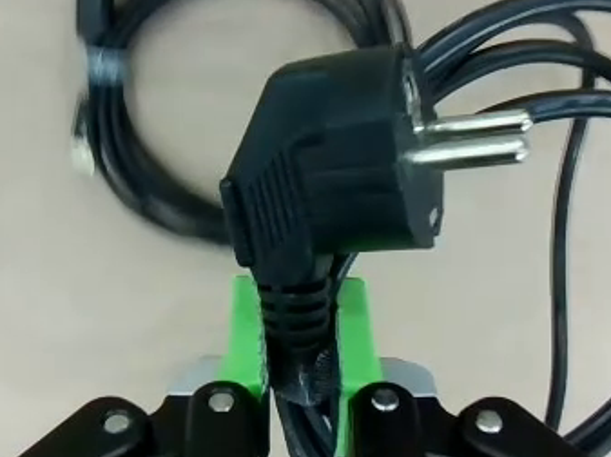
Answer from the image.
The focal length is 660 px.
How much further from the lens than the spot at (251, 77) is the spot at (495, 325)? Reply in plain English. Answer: The depth offset of the spot at (495, 325) relative to the spot at (251, 77) is 7.2 cm.
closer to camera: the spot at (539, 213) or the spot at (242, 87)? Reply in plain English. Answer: Depth-wise, of the spot at (539, 213) and the spot at (242, 87), the nearer is the spot at (242, 87).
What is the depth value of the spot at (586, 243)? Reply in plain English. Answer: The camera depth at the spot at (586, 243) is 37.0 cm.
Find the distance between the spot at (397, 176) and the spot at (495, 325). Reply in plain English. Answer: The segment joining the spot at (397, 176) and the spot at (495, 325) has a length of 29.3 cm.
